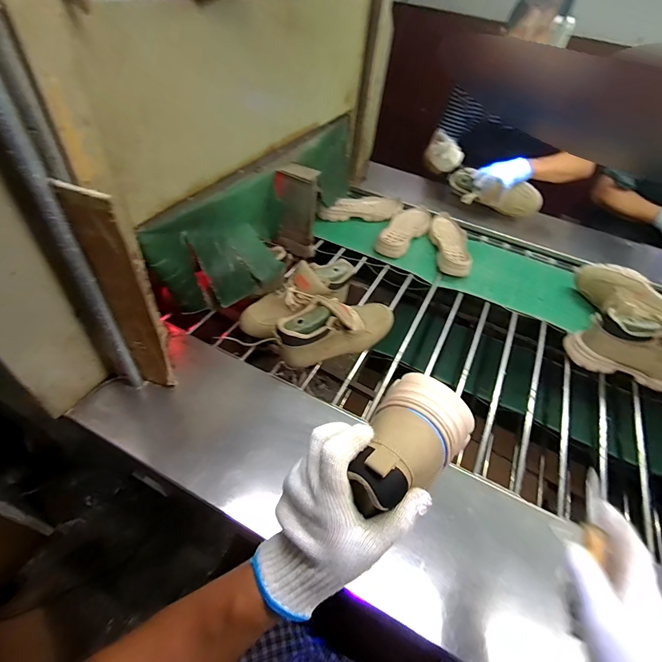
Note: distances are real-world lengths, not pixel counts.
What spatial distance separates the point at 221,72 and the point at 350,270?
0.422 meters

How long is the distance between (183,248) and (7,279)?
0.926 ft

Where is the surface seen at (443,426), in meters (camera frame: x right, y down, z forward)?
(0.103, 0.087, 0.333)

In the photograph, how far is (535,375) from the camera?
79.2 cm

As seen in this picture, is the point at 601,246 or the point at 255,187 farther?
the point at 601,246

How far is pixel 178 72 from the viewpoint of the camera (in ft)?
1.654

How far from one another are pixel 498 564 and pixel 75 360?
0.699 meters

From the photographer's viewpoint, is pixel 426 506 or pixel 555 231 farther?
pixel 555 231

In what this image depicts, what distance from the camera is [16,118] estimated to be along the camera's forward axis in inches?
13.55

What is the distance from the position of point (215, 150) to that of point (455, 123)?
101.9 cm

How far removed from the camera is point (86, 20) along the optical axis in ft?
1.239

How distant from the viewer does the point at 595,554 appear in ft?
1.133

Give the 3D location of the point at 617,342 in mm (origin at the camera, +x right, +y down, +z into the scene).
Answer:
(598, 25, 758)

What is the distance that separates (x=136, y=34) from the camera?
43.4cm

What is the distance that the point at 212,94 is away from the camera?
0.568 metres

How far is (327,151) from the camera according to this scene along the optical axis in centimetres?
102.4

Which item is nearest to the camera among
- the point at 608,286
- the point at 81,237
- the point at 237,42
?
the point at 81,237

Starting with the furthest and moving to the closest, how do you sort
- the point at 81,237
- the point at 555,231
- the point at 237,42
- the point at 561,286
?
the point at 555,231 > the point at 561,286 > the point at 237,42 > the point at 81,237

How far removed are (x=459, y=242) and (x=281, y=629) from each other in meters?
1.000

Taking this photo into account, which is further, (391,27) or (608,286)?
(391,27)

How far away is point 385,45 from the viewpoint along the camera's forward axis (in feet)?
3.493

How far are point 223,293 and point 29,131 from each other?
42.9cm

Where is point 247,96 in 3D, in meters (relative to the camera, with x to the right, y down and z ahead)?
(-0.145, -0.407, 0.628)
